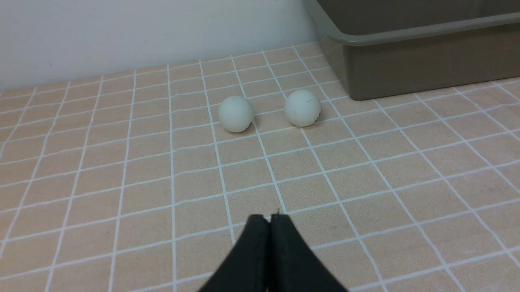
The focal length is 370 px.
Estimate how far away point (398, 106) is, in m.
0.410
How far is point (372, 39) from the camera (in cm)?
35.0
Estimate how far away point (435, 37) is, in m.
0.369
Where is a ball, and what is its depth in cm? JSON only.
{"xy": [235, 108], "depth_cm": 37.9}
